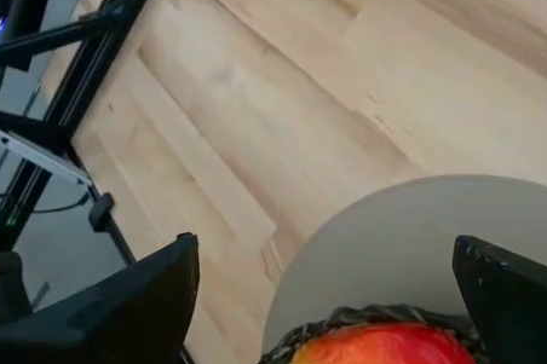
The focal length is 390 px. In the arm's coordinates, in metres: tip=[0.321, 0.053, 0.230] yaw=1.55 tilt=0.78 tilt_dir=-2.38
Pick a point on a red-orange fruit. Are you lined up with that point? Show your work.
Red-orange fruit: at (383, 362)
Where the gripper would land, going straight down: (485, 248)
Error right in the picture ≈ -0.034 m
Error up in the picture ≈ -0.061 m
Picture right, in the arm's axes = (cos(yaw), sin(yaw)) = (cos(1.55), sin(1.55)) = (0.021, 1.000)
Picture up, in the arm's axes = (-sin(yaw), cos(yaw)) = (-1.000, 0.021)
Move = error right · picture right + error up · picture up = -0.034 · (0.021, 1.000) + (-0.061) · (-1.000, 0.021) = (0.060, -0.035) m
Target = tip + move = (0.321, 0.053) + (0.060, -0.035) = (0.381, 0.018) m
Distance to move = √(0.060² + (-0.035)²) = 0.069 m
Lined up (within 0.02 m)? 0.069 ≥ 0.02, so no
